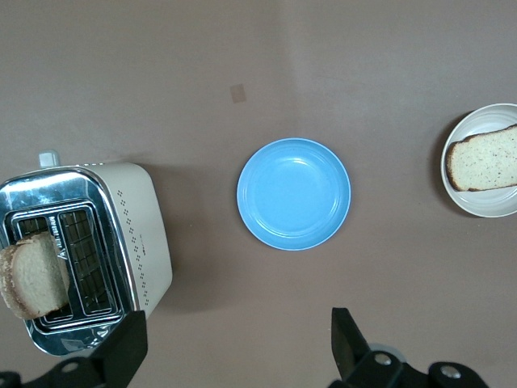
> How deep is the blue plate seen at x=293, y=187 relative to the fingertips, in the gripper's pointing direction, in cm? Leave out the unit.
40.1
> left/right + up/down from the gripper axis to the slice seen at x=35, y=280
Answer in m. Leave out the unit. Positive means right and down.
-0.266, 0.058
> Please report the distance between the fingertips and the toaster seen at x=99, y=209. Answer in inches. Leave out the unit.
11.7
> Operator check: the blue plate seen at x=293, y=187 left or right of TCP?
right
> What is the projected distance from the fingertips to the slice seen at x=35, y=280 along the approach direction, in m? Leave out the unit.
0.209
